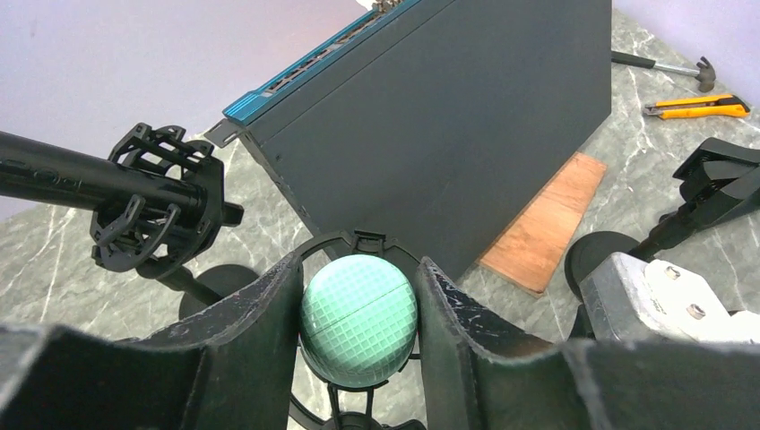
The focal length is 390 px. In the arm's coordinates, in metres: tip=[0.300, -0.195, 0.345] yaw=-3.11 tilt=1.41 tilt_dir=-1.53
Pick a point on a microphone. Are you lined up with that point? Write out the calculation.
Microphone: pixel (358, 319)
Going straight down, the gripper lands at: (387, 379)
Gap right in the picture ≈ 0.002 m
Gap up in the picture ≈ -0.028 m, after correcting for the viewing angle (in raw pixels, the point is above the landing spot)
Picture right, in the arm's axes = (cos(yaw), sin(yaw)) = (cos(-3.11), sin(-3.11)) = (-1.000, -0.032)
Picture up, in the arm's axes = (-sin(yaw), cos(yaw)) = (0.032, -1.000)
Move = gap right × picture right + gap up × picture up = 0.002 × (-1.000, -0.032) + (-0.028) × (0.032, -1.000) = (-0.003, 0.028) m
Target = tip + move = (0.300, -0.195) + (-0.003, 0.028) = (0.297, -0.167) m
Distance to move = √((-0.003)² + 0.028²) = 0.028 m
Lined up (within 0.02 m)? 0.028 ≥ 0.02, so no
